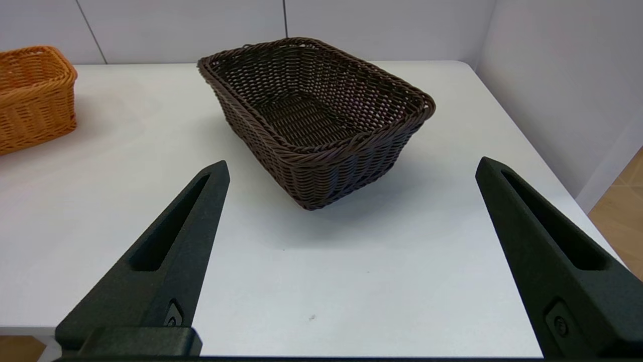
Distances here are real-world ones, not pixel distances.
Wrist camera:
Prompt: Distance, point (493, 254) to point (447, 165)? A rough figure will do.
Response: 15 centimeters

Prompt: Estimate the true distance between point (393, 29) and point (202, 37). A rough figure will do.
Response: 41 centimeters

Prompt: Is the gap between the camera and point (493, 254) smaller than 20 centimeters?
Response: No

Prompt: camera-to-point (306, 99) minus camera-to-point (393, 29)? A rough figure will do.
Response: -11 centimeters

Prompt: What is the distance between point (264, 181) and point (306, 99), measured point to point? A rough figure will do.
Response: 21 centimeters

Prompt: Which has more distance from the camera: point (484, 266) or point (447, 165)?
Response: Point (447, 165)

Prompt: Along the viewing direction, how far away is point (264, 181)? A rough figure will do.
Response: 41 centimeters

